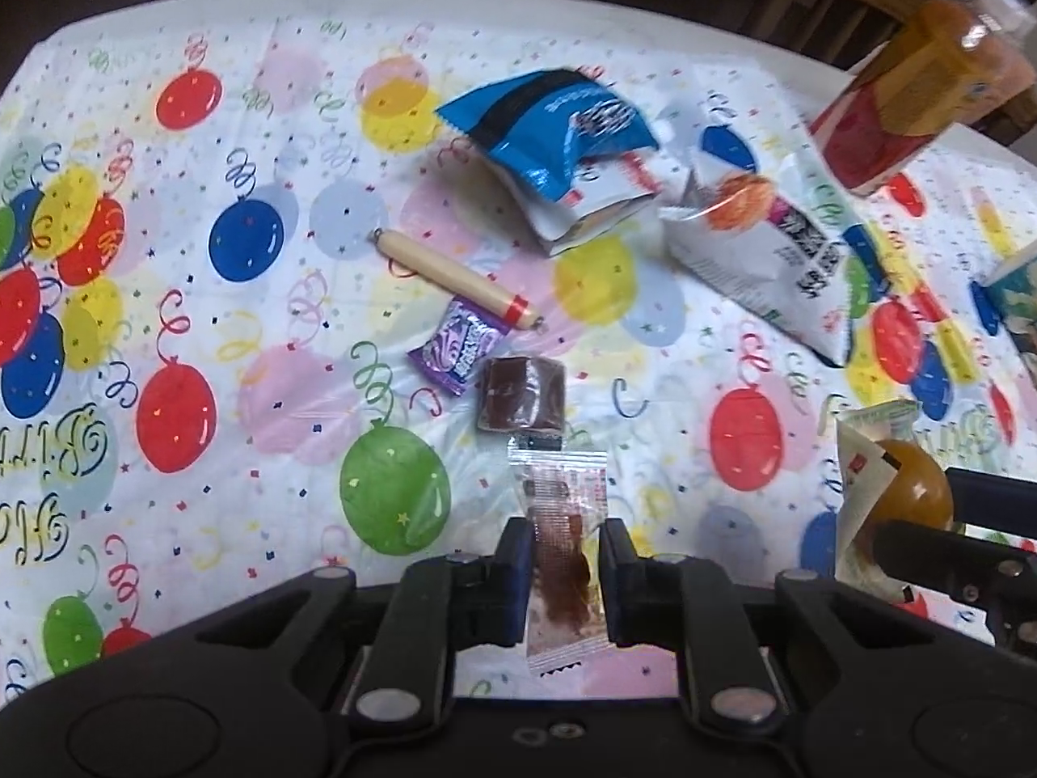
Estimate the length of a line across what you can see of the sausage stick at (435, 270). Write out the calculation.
Physical size ≈ 8.7 cm
Endpoints: (373, 235), (537, 327)
Size in the image = √((537 − 373)² + (327 − 235)²) = 188 px
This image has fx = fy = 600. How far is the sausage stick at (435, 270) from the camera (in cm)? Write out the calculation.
Depth = focal length × physical size ÷ size in the image = 600 × 8.7 ÷ 188 = 27.8 cm
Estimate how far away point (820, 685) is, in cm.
6.7
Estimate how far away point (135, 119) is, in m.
0.25
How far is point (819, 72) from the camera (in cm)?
41.1
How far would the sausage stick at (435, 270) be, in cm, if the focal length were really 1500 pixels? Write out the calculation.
Depth = focal length × physical size ÷ size in the image = 1500 × 8.7 ÷ 188 = 69.4 cm
